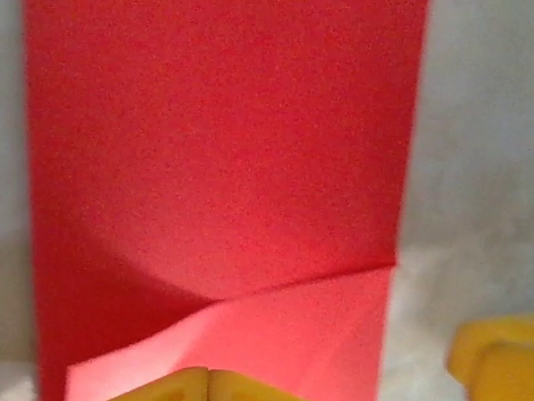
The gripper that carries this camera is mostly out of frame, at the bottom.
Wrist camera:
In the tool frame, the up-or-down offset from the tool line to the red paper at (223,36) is 57 mm up.
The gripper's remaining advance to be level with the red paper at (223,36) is 39 mm.
